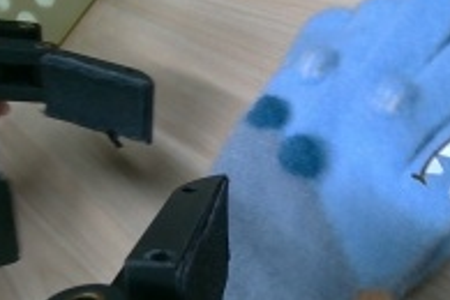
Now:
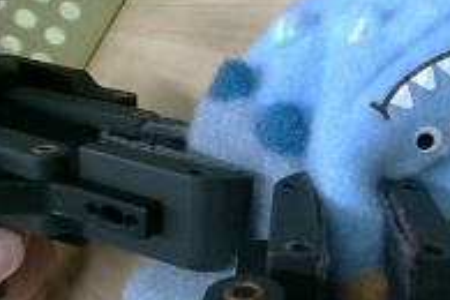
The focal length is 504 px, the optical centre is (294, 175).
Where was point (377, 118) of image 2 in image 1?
moved
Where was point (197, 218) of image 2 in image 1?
moved
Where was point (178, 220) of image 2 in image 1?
moved
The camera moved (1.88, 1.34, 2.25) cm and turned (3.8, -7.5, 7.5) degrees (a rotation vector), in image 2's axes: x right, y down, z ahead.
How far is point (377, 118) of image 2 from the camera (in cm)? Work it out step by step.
Match in image 1: it moved, so can't triangulate
Depth ≈ 8.6 cm
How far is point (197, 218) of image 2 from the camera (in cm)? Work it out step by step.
Match in image 1: it moved, so can't triangulate
Depth ≈ 10.7 cm
